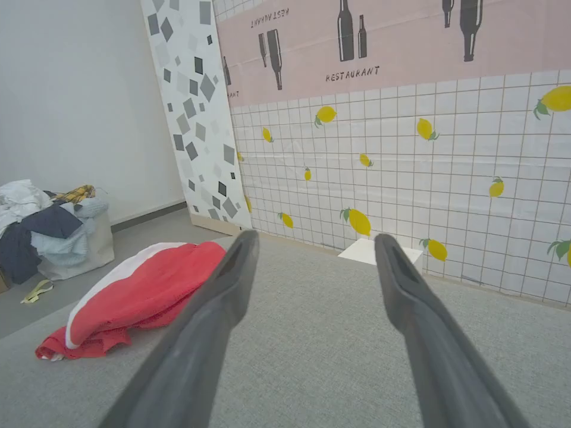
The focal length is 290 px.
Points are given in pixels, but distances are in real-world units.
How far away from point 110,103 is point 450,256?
6.168ft

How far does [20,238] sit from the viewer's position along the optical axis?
3.739ft

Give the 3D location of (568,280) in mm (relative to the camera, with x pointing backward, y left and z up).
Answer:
(-622, -659, -156)

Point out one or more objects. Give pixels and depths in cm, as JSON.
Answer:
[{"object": "garment", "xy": [145, 285], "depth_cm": 34.3}]

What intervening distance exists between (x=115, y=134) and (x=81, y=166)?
0.840 feet

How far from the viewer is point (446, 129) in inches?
27.71

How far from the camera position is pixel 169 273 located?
368 millimetres

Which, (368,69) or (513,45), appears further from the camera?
(368,69)

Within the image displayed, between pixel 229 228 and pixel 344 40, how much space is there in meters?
1.019

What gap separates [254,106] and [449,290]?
3.179 ft

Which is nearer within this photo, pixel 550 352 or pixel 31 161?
pixel 550 352

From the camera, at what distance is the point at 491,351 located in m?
0.240

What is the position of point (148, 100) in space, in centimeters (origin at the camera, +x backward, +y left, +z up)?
(-185.6, 84.6, 70.3)

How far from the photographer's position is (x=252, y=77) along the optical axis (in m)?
1.063

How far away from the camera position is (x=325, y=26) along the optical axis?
0.816m

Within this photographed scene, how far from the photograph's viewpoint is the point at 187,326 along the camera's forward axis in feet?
0.226

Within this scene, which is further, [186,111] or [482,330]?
[186,111]

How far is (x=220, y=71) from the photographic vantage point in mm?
1160
